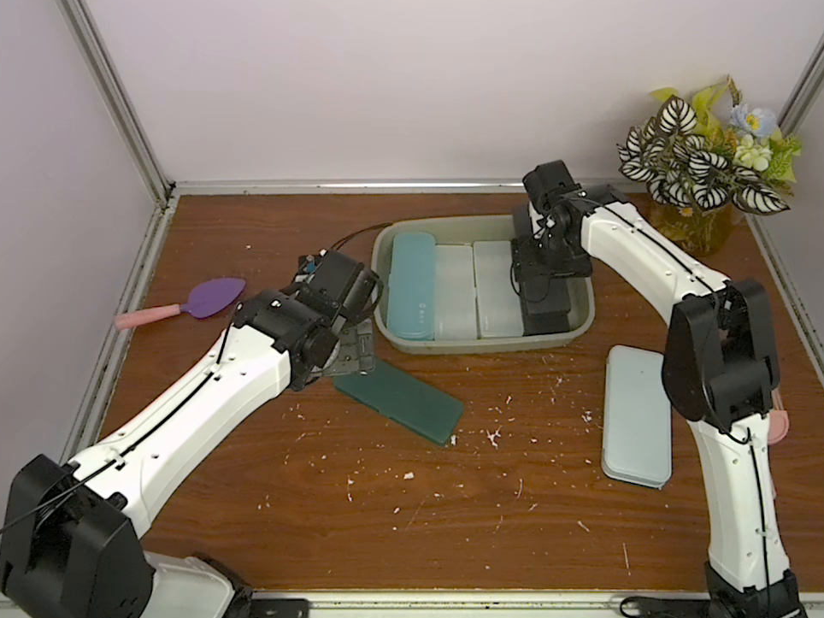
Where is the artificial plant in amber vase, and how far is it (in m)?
(703, 159), 0.889 m
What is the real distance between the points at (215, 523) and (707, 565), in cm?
61.6
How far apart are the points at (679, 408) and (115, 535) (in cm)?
51.1
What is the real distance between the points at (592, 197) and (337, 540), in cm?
56.2
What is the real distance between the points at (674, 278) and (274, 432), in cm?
61.2
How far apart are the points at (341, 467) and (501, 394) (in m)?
0.261
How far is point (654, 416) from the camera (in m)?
0.904
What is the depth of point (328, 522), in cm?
83.7
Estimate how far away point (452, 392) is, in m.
0.949
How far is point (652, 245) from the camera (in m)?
0.668
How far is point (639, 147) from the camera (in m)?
0.958
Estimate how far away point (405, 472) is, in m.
0.880
